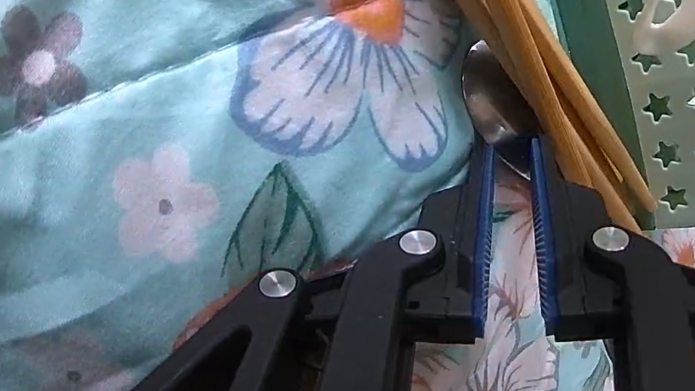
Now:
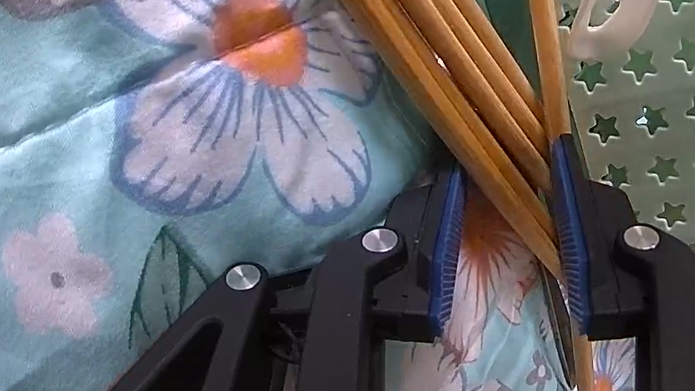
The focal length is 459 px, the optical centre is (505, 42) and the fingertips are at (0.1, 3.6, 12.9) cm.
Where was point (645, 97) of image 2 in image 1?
out of view
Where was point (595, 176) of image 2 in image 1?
[645, 153]
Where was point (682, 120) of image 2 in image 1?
out of view
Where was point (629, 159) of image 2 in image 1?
[679, 137]
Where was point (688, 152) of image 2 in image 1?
out of view
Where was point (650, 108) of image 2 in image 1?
out of view
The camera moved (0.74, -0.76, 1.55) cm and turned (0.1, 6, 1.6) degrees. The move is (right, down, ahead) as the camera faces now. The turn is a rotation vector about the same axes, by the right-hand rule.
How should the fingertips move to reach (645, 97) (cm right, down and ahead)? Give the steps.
In image 1: out of view, so can't triangulate
Depth by eye ≈ 17.7 cm
Right of the camera ≈ 5.6 cm
Down from the camera ≈ 2.2 cm
Offset = (right, down, depth) − fingertips = (5.6, 2.2, 17.7) − (0.1, 3.6, 12.9) = (5.5, -1.4, 4.8) cm
Would closing now pinch that exact spot? no
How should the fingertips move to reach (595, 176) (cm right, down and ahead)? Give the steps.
In image 1: (645, 153)
Lens distortion: small
Without the rotation = (645, 153) rotated by (-0.1, -6, -1.6) degrees = (597, 148)
Disparity in y = 148 − 176 = -28 px
Pixels from centre = 148 − 42 = 106 px
Depth = (focal length × move down − pixels from centre × move ahead) ÷ disparity = (459 × (-0.76) − 106 × 1.55) ÷ (-28) = (-348.84 − 164.3) ÷ (-28) = -513.14 ÷ (-28) = 18.3 cm
Right of the camera ≈ 3.7 cm
Down from the camera ≈ 5.6 cm
Offset = (right, down, depth) − fingertips = (3.7, 5.6, 18.3) − (0.1, 3.6, 12.9) = (3.6, 2.0, 5.4) cm
Would closing now pinch that exact spot? no
